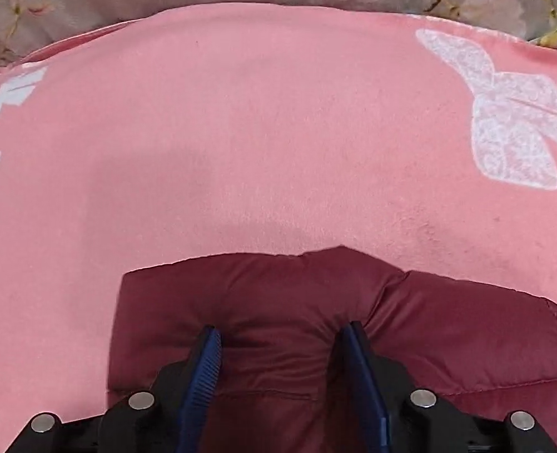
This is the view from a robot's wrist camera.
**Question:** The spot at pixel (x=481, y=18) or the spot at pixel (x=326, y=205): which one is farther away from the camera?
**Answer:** The spot at pixel (x=481, y=18)

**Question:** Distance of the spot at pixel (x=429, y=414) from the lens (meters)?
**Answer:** 0.06 m

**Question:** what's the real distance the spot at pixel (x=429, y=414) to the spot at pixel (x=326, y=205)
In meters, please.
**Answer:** 0.18 m

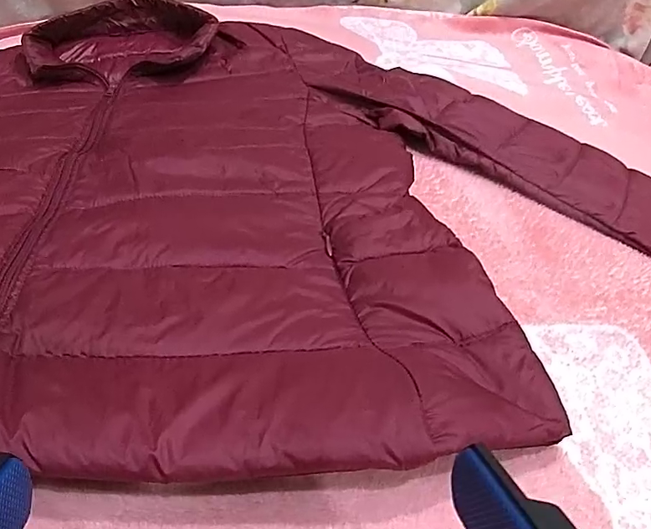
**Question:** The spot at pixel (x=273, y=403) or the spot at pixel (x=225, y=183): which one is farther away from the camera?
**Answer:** The spot at pixel (x=225, y=183)

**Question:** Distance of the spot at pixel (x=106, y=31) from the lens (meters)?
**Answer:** 0.54 m

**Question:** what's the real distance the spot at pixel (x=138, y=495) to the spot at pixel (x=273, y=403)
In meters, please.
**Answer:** 0.07 m

